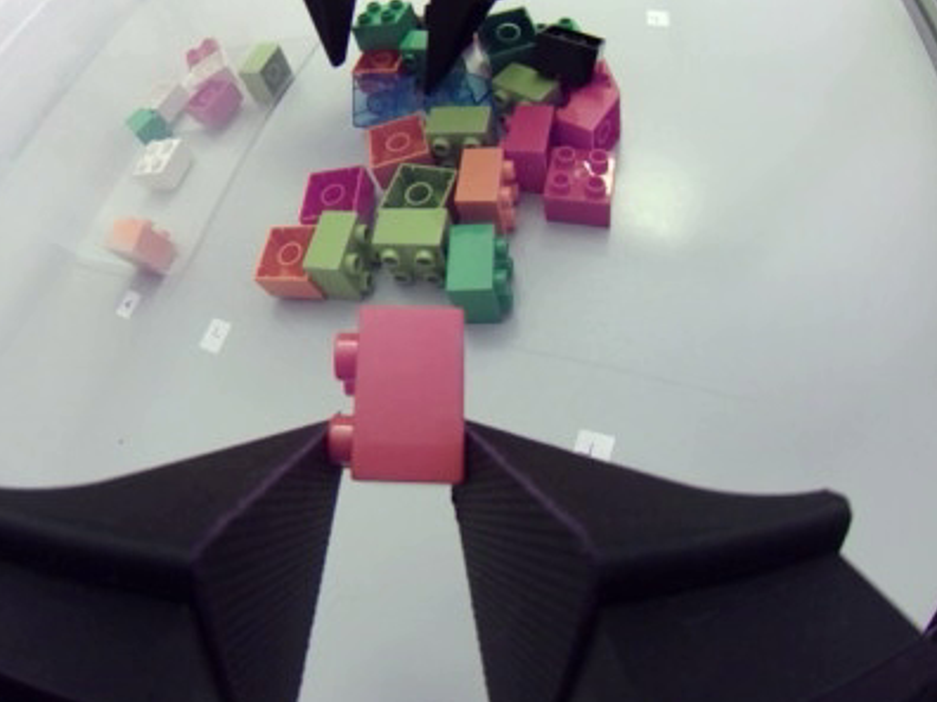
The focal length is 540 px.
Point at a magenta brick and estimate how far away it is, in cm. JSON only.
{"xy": [583, 171], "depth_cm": 23.3}
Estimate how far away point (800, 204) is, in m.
0.206
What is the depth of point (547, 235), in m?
0.245
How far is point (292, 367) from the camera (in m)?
0.255
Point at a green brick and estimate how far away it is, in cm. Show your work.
Pixel: (476, 284)
Edges: (479, 225), (479, 322)
Size in pixels = 322 − 225 = 97 px
Physical size ≈ 4.1 cm
Distance from the camera = focal length × physical size / size in pixels = 540 × 4.1 / 97 = 22.8 cm
